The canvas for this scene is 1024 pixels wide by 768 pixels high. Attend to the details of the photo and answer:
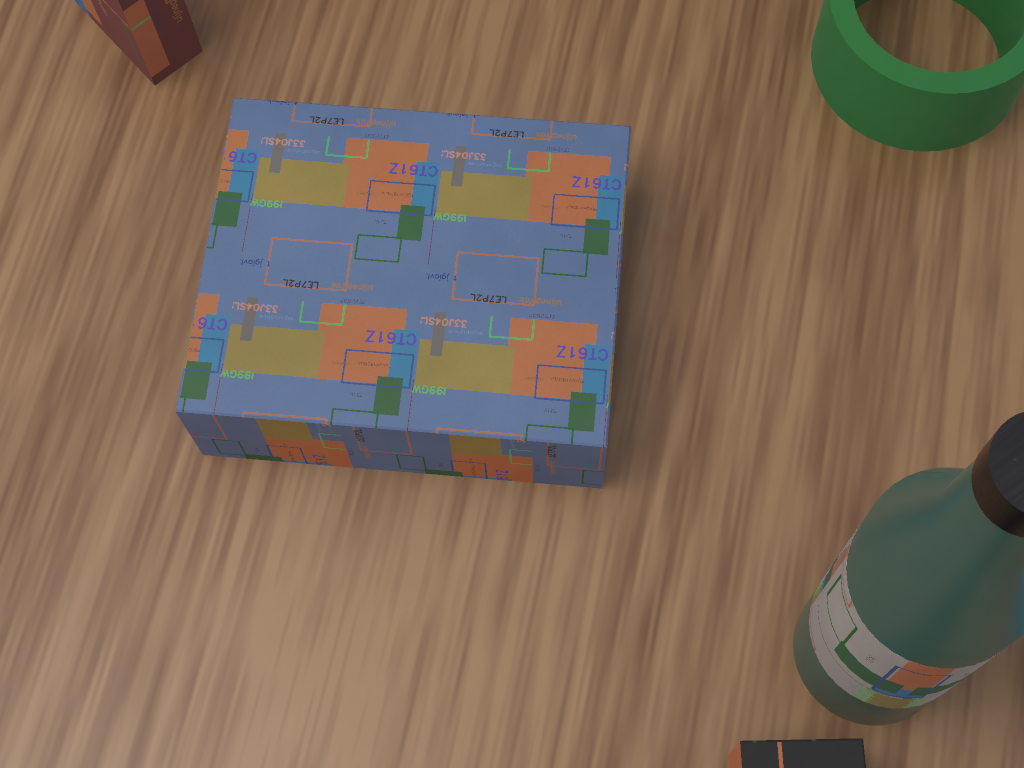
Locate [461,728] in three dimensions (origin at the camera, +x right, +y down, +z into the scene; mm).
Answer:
(-20, 135, 598)

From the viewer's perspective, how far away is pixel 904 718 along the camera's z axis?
591 millimetres

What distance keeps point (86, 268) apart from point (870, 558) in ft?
1.230

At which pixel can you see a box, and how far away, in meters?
(410, 293), 0.608 meters

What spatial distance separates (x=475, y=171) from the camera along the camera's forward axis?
62.8 cm

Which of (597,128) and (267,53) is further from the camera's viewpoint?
(267,53)

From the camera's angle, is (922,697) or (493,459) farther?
(493,459)

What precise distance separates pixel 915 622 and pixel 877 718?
13.0cm

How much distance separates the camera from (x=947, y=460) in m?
0.635

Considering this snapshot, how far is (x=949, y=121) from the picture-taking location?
2.181 feet

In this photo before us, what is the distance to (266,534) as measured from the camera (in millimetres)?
629

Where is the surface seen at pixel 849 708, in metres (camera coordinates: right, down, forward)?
(0.128, 0.123, 0.578)

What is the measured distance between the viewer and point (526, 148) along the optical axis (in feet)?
2.072

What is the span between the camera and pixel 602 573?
62.0 cm

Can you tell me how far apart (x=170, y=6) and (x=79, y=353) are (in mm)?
158

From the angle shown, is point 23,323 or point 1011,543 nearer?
point 1011,543

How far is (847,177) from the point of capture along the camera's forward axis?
684 mm

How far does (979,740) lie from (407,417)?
25.4 centimetres
